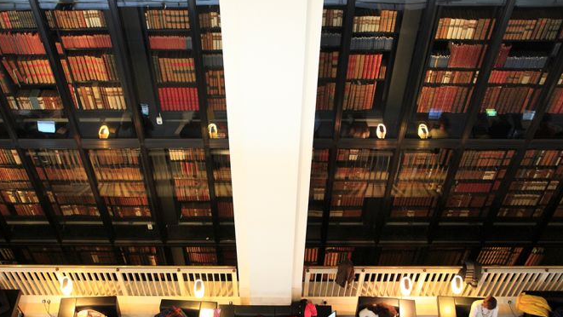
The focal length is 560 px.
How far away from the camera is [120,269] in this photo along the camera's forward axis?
554cm

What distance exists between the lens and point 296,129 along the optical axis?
4.07 m

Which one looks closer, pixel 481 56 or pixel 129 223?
pixel 481 56

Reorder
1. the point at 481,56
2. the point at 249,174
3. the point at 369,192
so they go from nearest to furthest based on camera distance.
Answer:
the point at 249,174 < the point at 481,56 < the point at 369,192

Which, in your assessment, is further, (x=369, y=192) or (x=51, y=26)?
(x=369, y=192)

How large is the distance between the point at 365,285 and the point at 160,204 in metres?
2.45

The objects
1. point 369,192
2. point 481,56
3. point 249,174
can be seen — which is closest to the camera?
point 249,174

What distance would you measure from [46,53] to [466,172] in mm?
4345

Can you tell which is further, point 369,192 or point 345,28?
point 369,192

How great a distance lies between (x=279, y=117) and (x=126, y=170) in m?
2.59

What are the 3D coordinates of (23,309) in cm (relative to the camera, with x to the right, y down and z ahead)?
(-274, 160, 575)

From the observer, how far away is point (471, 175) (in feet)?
19.9

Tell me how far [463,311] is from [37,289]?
437cm

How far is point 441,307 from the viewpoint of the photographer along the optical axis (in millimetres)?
5448

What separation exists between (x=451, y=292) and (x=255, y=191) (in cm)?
251

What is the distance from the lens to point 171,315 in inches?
202

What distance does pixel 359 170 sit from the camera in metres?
6.00

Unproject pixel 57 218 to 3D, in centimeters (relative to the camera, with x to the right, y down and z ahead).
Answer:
(-263, 71, 645)

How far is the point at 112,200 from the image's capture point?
625 centimetres

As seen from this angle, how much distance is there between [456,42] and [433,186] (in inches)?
67.4

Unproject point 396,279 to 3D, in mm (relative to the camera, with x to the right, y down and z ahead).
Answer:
(1176, 1237, 5658)

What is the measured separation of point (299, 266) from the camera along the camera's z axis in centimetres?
521

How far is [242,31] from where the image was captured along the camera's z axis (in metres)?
3.56
